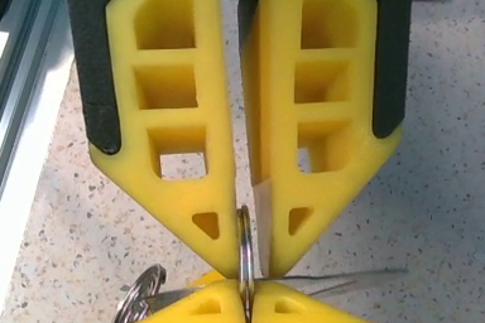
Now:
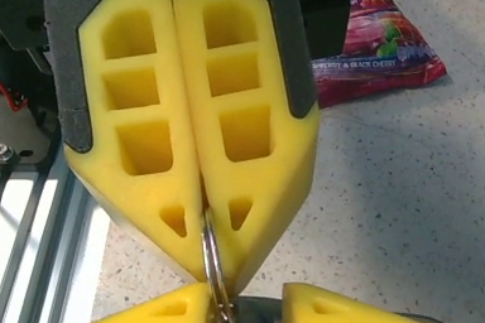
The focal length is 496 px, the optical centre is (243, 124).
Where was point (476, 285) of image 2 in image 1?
[427, 212]
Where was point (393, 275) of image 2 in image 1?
hidden
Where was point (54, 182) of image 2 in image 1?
[5, 35]
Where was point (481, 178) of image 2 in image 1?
[456, 108]
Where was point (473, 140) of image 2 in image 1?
[457, 67]
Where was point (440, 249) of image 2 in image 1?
[401, 172]
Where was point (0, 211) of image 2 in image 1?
out of view
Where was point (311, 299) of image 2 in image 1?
on the gripper
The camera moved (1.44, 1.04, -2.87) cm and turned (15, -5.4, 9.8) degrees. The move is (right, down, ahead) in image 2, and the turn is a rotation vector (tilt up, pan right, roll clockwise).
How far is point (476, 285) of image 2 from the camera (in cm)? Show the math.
Match in image 1: (427, 212)
Lens distortion: small
Without the rotation = (427, 212) rotated by (-15, 5.4, -9.8) degrees = (526, 320)
Shift in x = 526 − 476 = 50 px
Pixels from centre = 526 − 243 = 283 px
Depth = (focal length × move right − pixels from centre × move ahead) ÷ shift = (496 × 1.44 − 283 × (-2.87)) ÷ 50 = (714.24 − (-812.21)) ÷ 50 = 1526.45 ÷ 50 = 30.5 cm
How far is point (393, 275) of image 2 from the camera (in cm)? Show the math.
Match in image 1: hidden, so can't triangulate
Depth ≈ 32.1 cm
